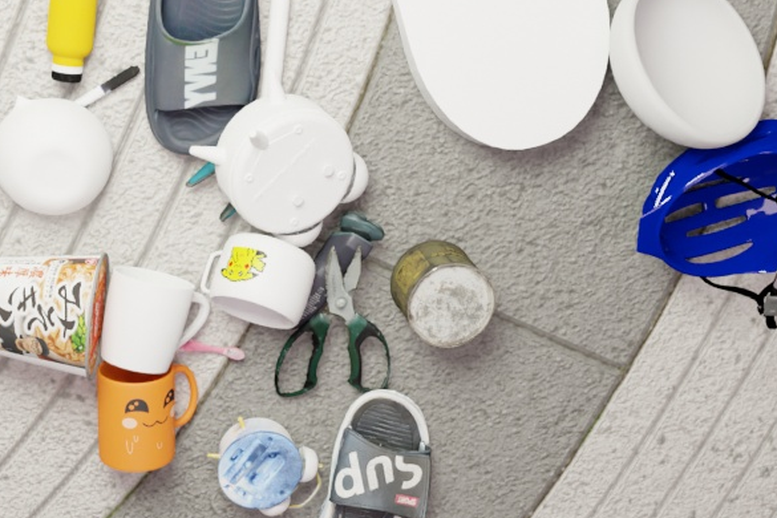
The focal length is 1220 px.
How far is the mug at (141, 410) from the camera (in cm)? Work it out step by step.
Opposite edges: (147, 374), (147, 472)
True size across the view ≈ 9.9 cm
Size in the image = 472 - 374 = 98 px
Distance from the camera = focal length × true size / size in the image = 1220 × 9.9 / 98 = 123.2 cm
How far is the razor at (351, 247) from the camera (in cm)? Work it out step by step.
Opposite edges: (380, 226), (300, 321)
True size across the view ≈ 12.5 cm
Size in the image = √((380 - 300)² + (321 - 226)²) = 124 px
Distance from the camera = focal length × true size / size in the image = 1220 × 12.5 / 124 = 123.0 cm
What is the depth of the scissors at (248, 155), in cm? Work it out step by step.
Opposite edges: (282, 93), (281, 235)
True size across the view ≈ 13.9 cm
Size in the image = √((282 - 281)² + (235 - 93)²) = 142 px
Distance from the camera = focal length × true size / size in the image = 1220 × 13.9 / 142 = 119.4 cm
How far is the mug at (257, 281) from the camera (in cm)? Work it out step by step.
Opposite edges: (209, 261), (308, 296)
True size across the view ≈ 10.3 cm
Size in the image = √((308 - 209)² + (296 - 261)²) = 105 px
Distance from the camera = focal length × true size / size in the image = 1220 × 10.3 / 105 = 119.7 cm
